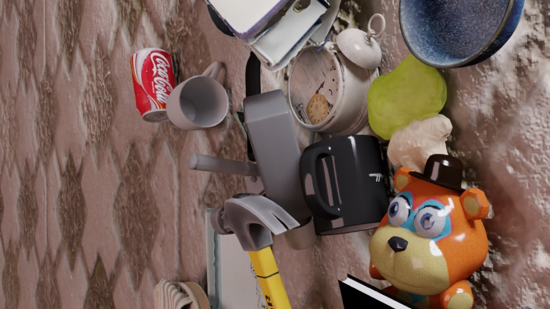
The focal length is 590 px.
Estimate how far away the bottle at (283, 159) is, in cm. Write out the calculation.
Endpoints: (262, 93), (301, 249)
True size ≈ 17.7 cm
Apparent size = √((301 - 262)² + (249 - 93)²) = 161 px
Depth = focal length × true size / apparent size = 590 × 17.7 / 161 = 64.9 cm
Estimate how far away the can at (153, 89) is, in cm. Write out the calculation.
Endpoints: (150, 48), (160, 122)
True size ≈ 11.7 cm
Apparent size = √((160 - 150)² + (122 - 48)²) = 75 px
Depth = focal length × true size / apparent size = 590 × 11.7 / 75 = 92.0 cm
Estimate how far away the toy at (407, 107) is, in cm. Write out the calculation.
Endpoints: (410, 53), (410, 168)
True size ≈ 10.9 cm
Apparent size = 168 - 53 = 115 px
Depth = focal length × true size / apparent size = 590 × 10.9 / 115 = 55.9 cm
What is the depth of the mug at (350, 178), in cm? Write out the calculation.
Endpoints: (344, 136), (344, 233)
True size ≈ 9.5 cm
Apparent size = 233 - 136 = 97 px
Depth = focal length × true size / apparent size = 590 × 9.5 / 97 = 57.8 cm
